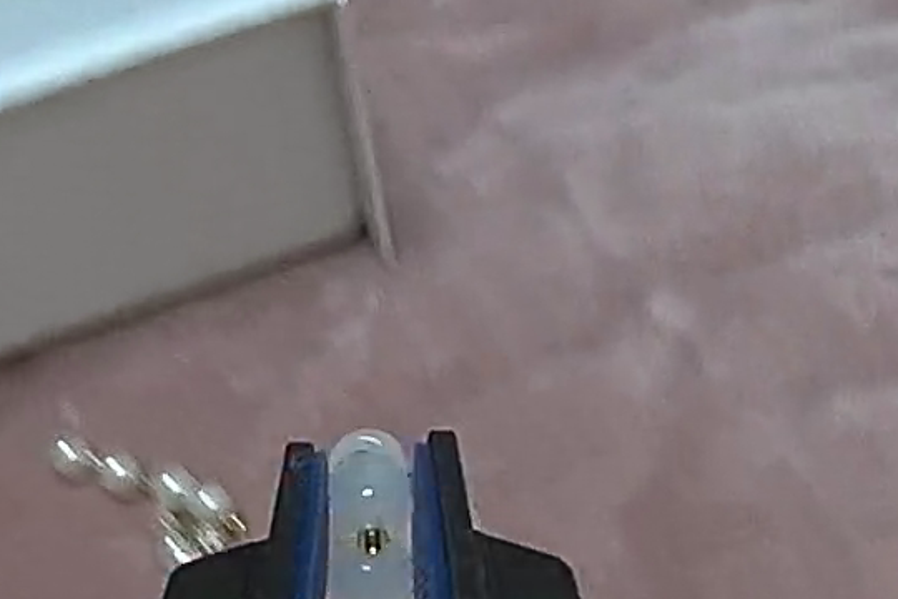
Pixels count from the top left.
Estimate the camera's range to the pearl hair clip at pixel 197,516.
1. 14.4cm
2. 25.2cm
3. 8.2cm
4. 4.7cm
2.
